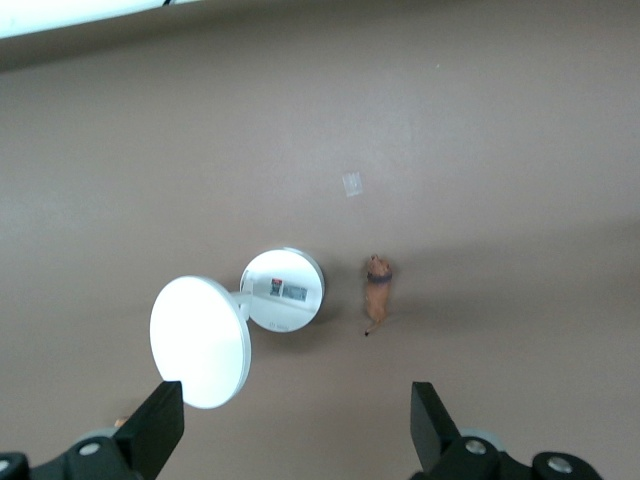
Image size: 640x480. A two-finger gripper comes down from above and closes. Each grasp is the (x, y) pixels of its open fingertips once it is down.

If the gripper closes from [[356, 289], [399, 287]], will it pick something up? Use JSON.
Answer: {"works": true}

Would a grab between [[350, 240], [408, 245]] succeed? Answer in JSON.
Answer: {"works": false, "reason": "misses"}

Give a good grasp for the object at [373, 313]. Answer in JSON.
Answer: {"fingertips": [[359, 286], [397, 287]]}

